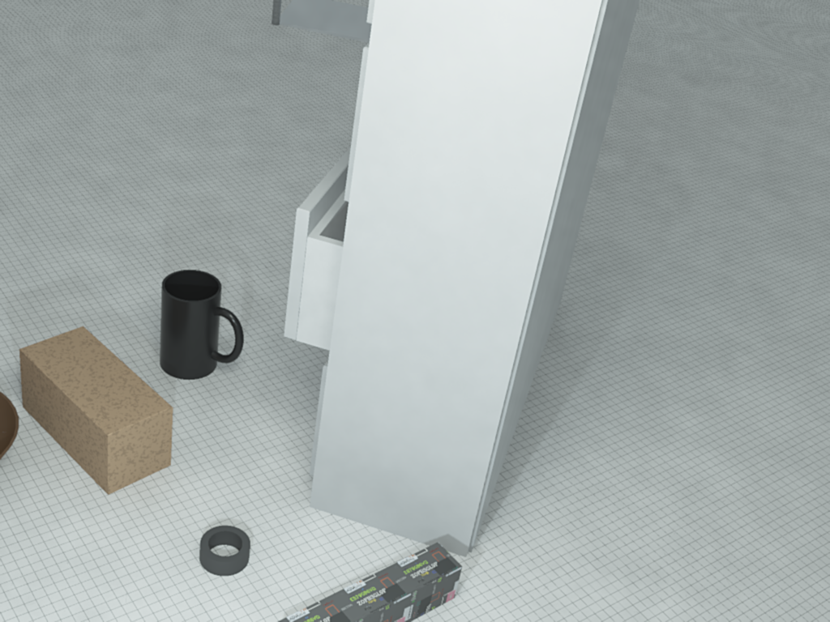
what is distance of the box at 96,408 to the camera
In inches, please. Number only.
43.9
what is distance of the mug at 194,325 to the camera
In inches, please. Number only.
49.4
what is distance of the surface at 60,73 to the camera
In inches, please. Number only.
74.9
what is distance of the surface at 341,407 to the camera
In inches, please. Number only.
42.5
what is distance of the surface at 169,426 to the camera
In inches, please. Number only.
45.1
